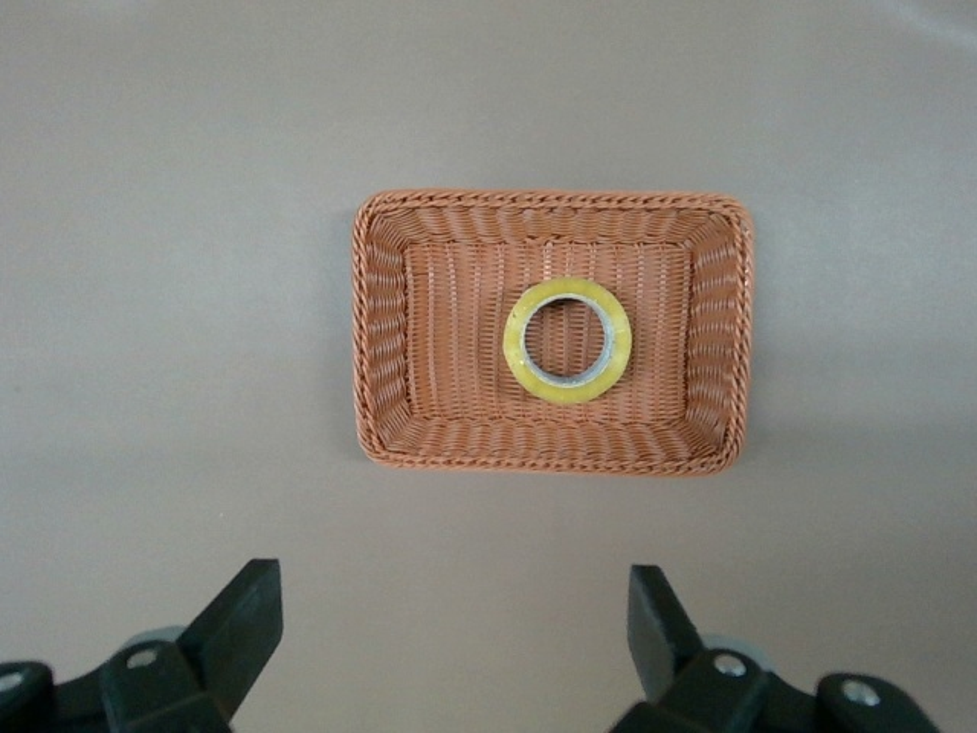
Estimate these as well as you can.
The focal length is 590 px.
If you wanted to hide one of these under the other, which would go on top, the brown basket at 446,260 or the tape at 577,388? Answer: the brown basket
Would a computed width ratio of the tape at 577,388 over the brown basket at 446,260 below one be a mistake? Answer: no
